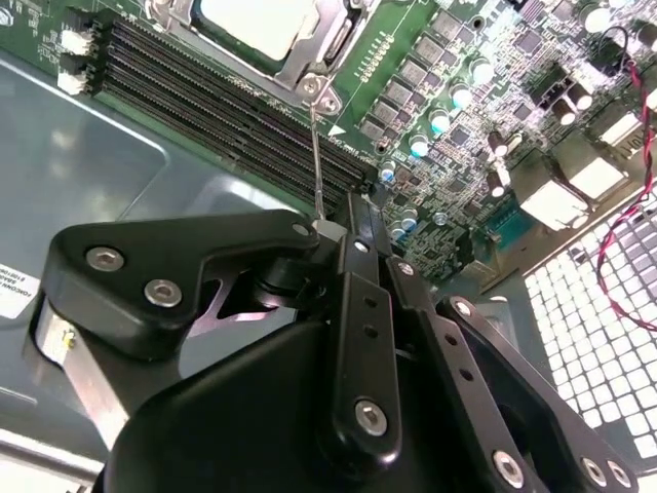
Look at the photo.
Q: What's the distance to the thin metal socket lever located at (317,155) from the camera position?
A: 0.204 metres
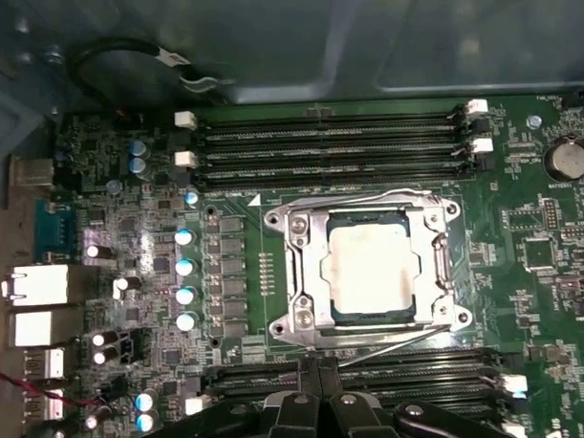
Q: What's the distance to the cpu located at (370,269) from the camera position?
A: 0.188 metres
